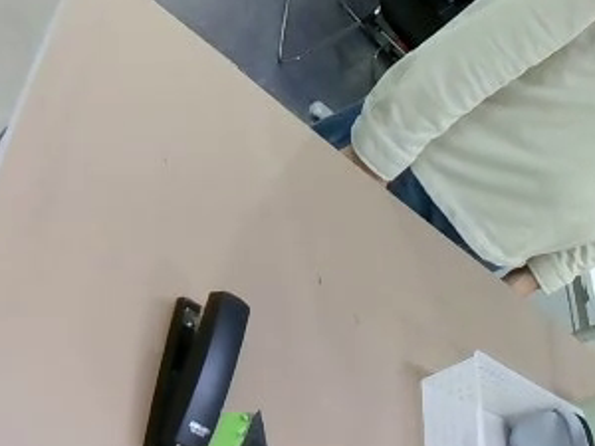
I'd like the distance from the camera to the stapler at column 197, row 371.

Depth: 18.4 in.

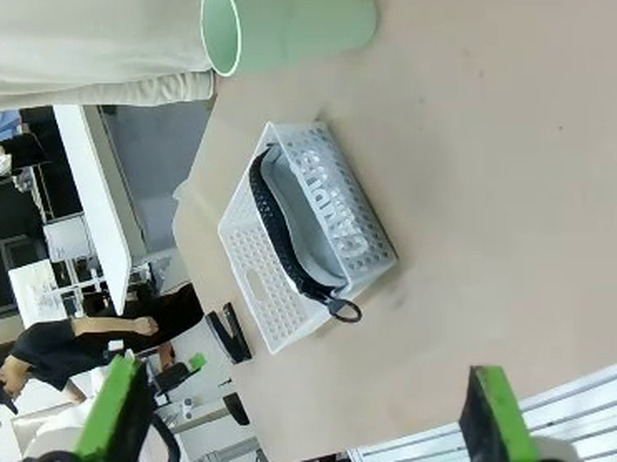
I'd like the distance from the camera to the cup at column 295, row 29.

Depth: 19.0 in.

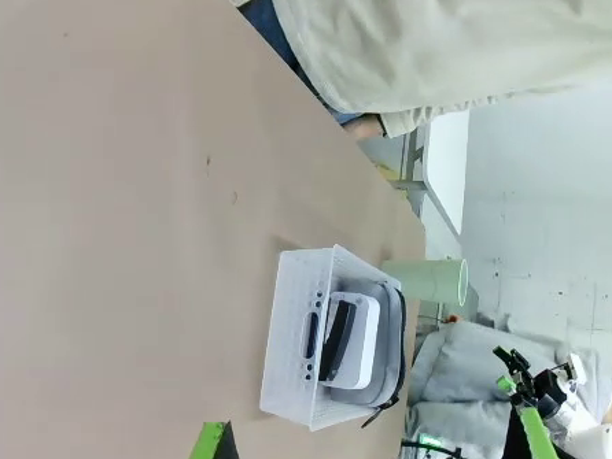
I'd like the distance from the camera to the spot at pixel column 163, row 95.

Depth: 16.3 in.

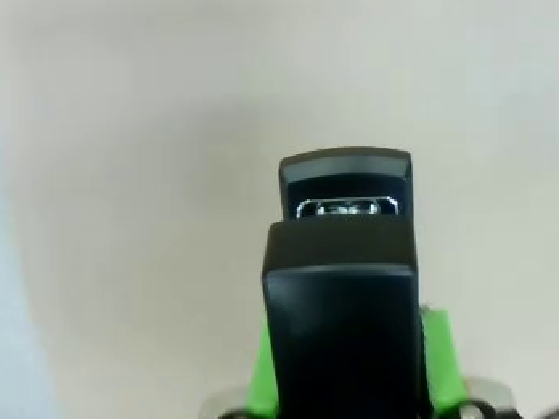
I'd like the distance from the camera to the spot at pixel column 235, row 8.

Depth: 9.1 in.

